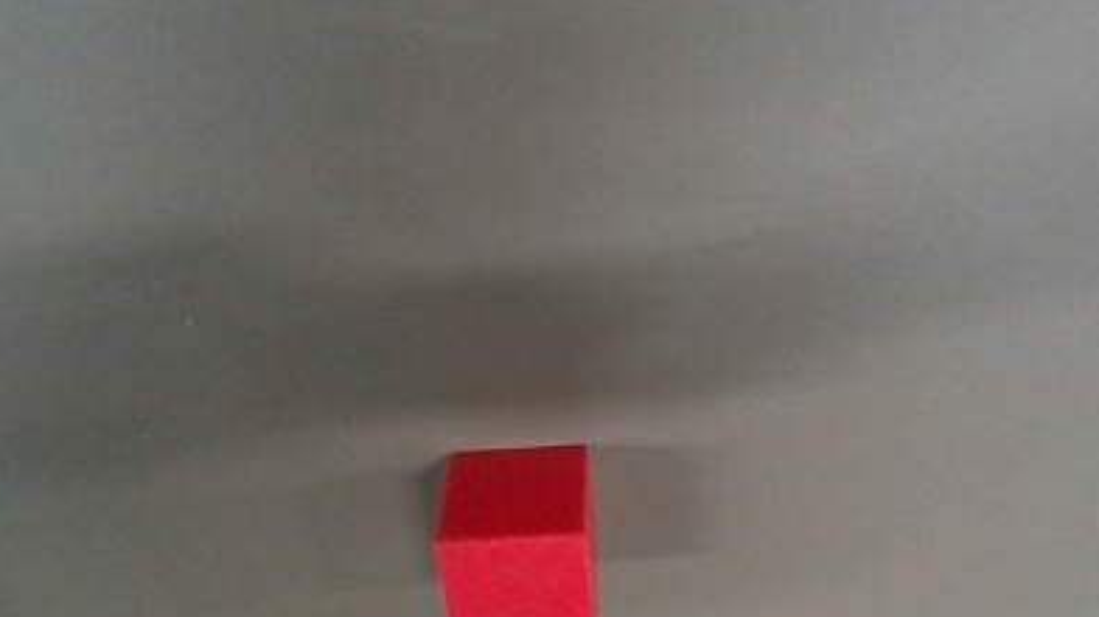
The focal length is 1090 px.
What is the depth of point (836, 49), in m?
0.226
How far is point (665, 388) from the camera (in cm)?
26.7
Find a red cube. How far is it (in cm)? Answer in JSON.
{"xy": [514, 534], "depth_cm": 24.9}
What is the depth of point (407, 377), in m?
0.265
